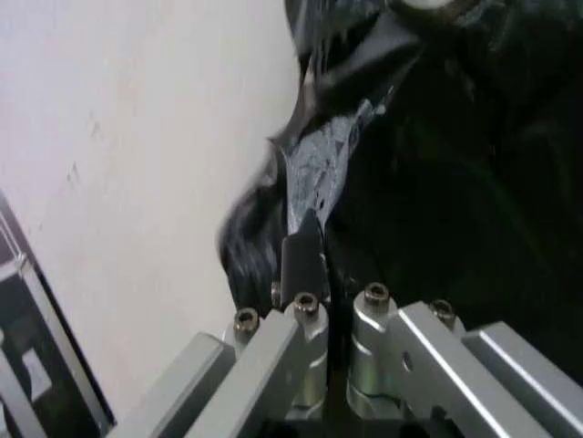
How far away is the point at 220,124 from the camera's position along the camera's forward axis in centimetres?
28.4

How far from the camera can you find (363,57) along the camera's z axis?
5.94 inches

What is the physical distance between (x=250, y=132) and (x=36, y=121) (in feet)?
1.412

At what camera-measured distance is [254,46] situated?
0.242 metres

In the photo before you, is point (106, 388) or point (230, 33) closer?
point (230, 33)

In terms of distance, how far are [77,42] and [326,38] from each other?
1.180 feet

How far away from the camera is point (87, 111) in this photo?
1.294ft

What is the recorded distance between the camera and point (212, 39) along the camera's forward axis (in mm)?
261

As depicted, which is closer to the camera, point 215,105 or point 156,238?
point 215,105

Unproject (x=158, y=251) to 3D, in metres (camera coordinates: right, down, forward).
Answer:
(-0.175, 0.031, 0.398)

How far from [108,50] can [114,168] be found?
11.5 cm

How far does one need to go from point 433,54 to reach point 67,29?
0.429 m

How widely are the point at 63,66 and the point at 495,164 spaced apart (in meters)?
0.495

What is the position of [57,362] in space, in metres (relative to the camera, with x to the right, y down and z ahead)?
(-0.746, 0.343, 0.945)

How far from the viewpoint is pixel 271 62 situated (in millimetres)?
239

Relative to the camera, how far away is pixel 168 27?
284mm

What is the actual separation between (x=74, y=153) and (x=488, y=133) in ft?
1.707

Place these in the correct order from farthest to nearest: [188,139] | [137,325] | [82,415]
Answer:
[82,415] → [137,325] → [188,139]

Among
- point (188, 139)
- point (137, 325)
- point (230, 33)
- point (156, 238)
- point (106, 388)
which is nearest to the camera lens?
point (230, 33)

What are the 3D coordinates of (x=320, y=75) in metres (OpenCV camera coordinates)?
(0.017, -0.059, 0.159)

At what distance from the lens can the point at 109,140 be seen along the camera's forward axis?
0.386 m

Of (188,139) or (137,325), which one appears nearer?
(188,139)

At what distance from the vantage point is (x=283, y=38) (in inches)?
9.02
